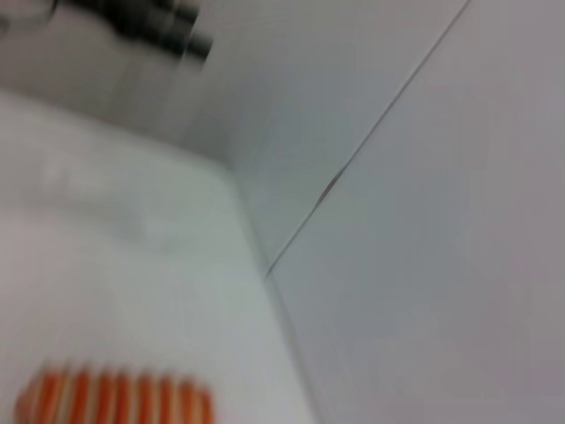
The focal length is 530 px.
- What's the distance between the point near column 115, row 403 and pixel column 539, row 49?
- 42.1 cm
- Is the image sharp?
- No, the image is quite blurry.
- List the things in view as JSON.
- ["orange-and-white striped object", "white surface", "pale grey panels with a seam", "dark object"]
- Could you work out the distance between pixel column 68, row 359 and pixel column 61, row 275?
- 9.5 cm
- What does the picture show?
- A blurry, tilted view of a white surface with an orange-and-white striped object on it, beside pale grey panels with a thin seam, and a dark object at the top left.
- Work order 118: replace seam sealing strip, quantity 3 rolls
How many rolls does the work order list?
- The work order lists 3 rolls.
